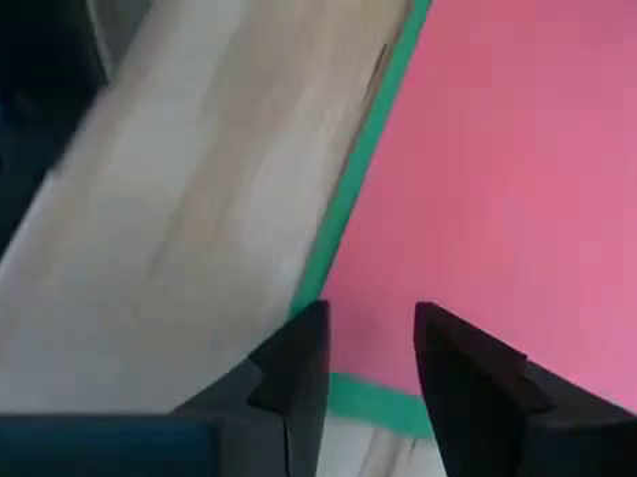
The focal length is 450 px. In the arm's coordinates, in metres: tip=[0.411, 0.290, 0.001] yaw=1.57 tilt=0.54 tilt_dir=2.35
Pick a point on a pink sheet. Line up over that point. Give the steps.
Pink sheet: at (565, 211)
Spot straight below the gripper: (361, 317)
Error right in the image ≈ 0.070 m
Error up in the image ≈ 0.031 m
Image right, in the arm's axes = (cos(yaw), sin(yaw)) = (cos(1.57), sin(1.57)) = (0.001, 1.000)
Image up, in the arm's axes = (-sin(yaw), cos(yaw)) = (-1.000, 0.001)
Move = error right × image right + error up × image up = 0.070 × (0.001, 1.000) + 0.031 × (-1.000, 0.001) = (-0.031, 0.070) m
Goal = tip + move = (0.411, 0.290) + (-0.031, 0.070) = (0.380, 0.360) m
Length of the move = √((-0.031)² + 0.070²) = 0.077 m
Already lined up (within 0.02 m)? 0.077 ≥ 0.02, so no
